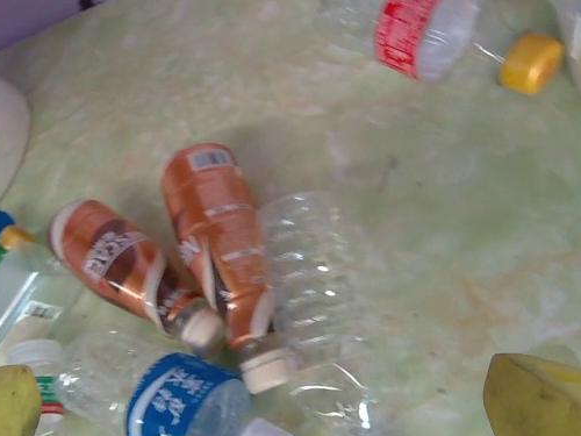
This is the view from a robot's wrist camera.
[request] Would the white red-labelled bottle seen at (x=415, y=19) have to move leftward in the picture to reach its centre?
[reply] Yes.
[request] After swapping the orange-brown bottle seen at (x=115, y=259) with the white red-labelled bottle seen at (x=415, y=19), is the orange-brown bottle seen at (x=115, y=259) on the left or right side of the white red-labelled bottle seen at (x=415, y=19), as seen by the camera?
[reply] Right.
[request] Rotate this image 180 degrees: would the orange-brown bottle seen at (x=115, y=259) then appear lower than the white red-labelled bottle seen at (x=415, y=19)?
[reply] No.
